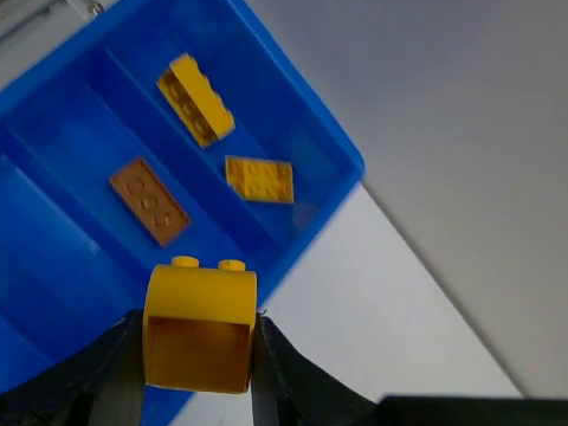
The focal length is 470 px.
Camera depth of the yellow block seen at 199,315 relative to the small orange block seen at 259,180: closer.
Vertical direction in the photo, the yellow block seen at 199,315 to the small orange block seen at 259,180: up.
